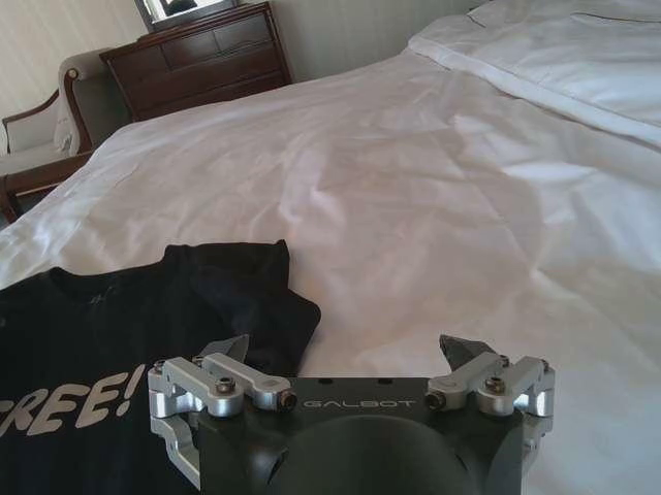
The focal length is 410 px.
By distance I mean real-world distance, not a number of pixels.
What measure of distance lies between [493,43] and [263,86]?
83.96 inches

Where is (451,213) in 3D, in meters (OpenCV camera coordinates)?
(0.147, -0.044, 0.473)

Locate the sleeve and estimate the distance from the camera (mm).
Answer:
(273,310), 377 mm

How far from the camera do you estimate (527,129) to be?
1.872 ft

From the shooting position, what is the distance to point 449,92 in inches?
31.56

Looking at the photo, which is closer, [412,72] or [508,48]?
[508,48]

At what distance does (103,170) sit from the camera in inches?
39.99

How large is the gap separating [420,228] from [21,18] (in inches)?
146.40

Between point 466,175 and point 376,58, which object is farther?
point 376,58

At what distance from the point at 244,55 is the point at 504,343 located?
9.177 feet

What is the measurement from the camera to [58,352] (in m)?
0.435

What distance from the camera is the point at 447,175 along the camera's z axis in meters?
0.547

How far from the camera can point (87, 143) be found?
8.677 ft

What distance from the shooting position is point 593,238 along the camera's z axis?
37.3cm

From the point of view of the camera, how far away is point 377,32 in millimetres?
3045

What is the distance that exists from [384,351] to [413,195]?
0.861 feet

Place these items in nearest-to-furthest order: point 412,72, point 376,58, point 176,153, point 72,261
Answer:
point 72,261 < point 176,153 < point 412,72 < point 376,58

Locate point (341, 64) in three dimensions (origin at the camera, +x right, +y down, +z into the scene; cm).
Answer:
(12.1, -146.0, 314.1)
